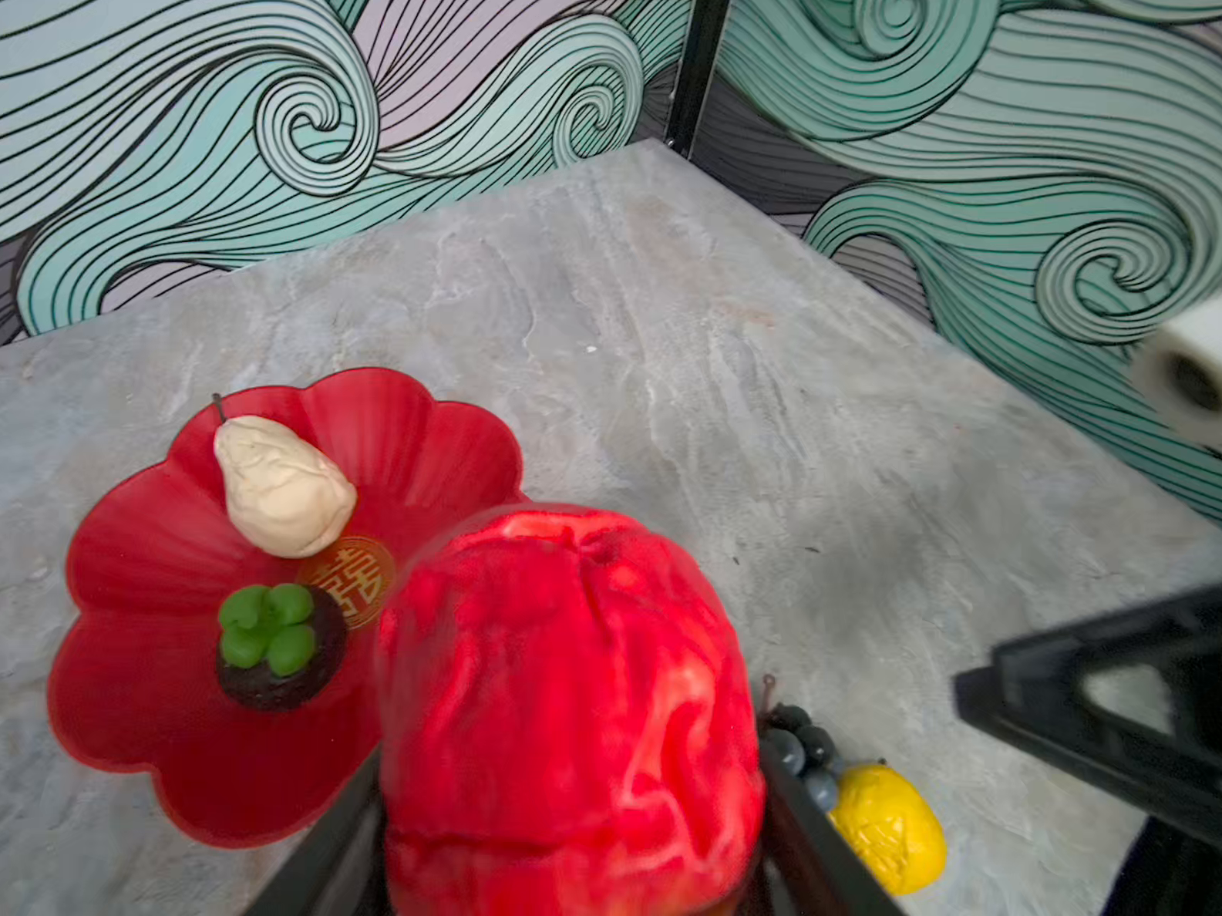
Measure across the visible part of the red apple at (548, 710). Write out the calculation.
Real size ~ 5.4 cm
Opposite edges: (379, 710), (752, 710)
Size in pixels = 752 - 379 = 373 px
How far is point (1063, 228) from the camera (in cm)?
47.3
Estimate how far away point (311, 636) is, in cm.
25.7
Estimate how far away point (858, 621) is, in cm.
34.7
